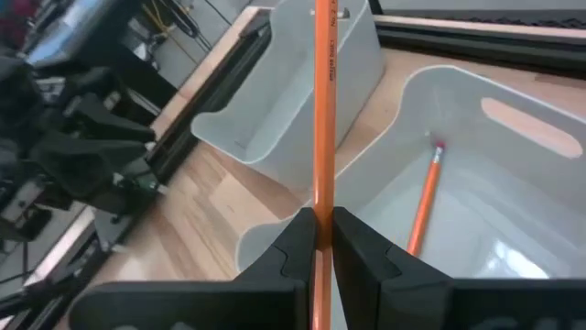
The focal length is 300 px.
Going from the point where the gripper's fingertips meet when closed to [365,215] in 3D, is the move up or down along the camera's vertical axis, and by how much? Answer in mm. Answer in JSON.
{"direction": "down", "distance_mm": 24}

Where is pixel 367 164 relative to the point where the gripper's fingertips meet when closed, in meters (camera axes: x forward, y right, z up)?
(0.121, 0.046, 0.020)

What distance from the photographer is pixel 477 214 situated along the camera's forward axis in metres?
0.214

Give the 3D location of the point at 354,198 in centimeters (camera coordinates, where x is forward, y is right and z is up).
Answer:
(24.7, 5.0, -2.6)

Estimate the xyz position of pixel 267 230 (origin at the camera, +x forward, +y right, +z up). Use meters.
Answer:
(0.221, -0.020, -0.047)

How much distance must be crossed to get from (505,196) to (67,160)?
0.350 m

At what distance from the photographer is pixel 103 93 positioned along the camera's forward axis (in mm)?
312

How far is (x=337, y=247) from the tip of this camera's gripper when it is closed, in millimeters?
17

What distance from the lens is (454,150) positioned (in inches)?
9.47

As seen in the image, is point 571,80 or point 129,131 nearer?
point 571,80

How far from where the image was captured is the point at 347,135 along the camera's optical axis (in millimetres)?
312

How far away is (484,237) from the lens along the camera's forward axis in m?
0.205

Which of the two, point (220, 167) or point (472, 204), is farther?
point (220, 167)

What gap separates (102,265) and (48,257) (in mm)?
202

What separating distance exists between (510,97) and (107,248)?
1.576ft

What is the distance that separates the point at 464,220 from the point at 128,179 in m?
0.433

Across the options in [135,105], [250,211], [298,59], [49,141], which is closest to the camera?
[49,141]

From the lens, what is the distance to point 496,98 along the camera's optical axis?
0.173 meters

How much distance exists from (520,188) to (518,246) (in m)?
0.041

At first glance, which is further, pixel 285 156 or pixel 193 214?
pixel 193 214

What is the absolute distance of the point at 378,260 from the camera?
2.63 inches

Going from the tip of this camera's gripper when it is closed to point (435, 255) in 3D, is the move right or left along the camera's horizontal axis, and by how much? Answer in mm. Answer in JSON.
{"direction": "right", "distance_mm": 92}

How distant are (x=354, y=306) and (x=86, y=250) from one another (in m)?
0.494

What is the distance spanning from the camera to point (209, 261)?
0.334 metres

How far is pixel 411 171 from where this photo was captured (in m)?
0.255

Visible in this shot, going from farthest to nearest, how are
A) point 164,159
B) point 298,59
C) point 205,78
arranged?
point 205,78
point 164,159
point 298,59

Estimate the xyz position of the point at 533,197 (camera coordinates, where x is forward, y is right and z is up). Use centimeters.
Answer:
(20.1, 16.2, -2.1)
